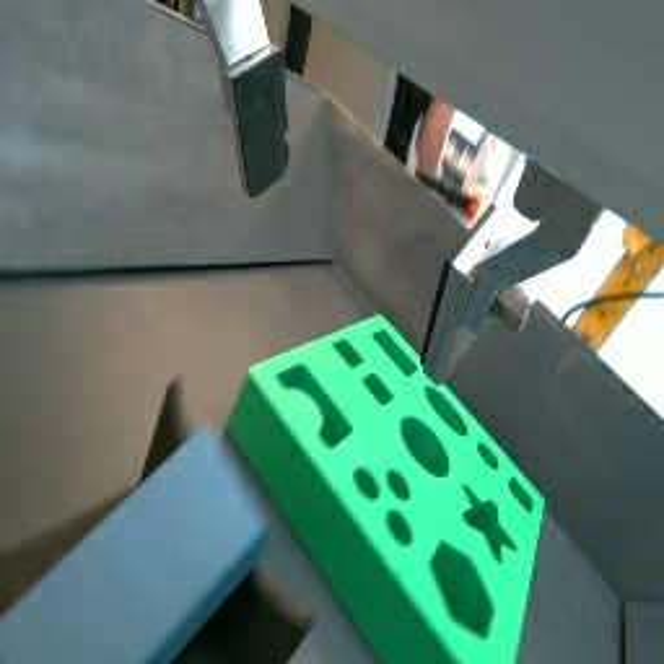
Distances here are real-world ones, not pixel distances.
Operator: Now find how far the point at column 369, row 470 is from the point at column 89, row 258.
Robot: ~10.7 inches
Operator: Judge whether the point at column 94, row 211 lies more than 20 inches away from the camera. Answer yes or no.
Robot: no
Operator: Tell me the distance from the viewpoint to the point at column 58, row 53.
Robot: ~13.3 inches
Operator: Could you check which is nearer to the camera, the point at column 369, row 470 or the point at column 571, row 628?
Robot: the point at column 369, row 470
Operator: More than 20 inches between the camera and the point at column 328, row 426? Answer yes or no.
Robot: no
